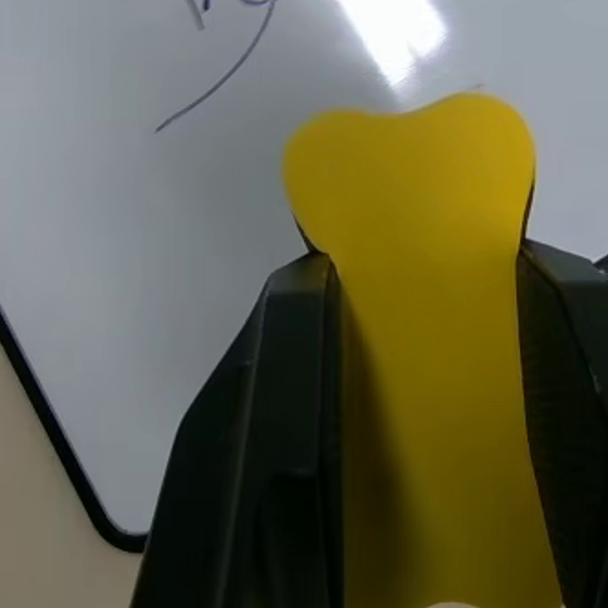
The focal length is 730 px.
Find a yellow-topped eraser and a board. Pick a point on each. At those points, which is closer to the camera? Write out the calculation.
Yellow-topped eraser: at (412, 198), depth ~ 9.4 cm
Board: at (30, 0), depth ~ 20.3 cm
Compare the depths: 9.4 < 20.3
Answer: yellow-topped eraser
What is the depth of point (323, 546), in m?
0.064
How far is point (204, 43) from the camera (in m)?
0.197
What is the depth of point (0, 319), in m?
0.197
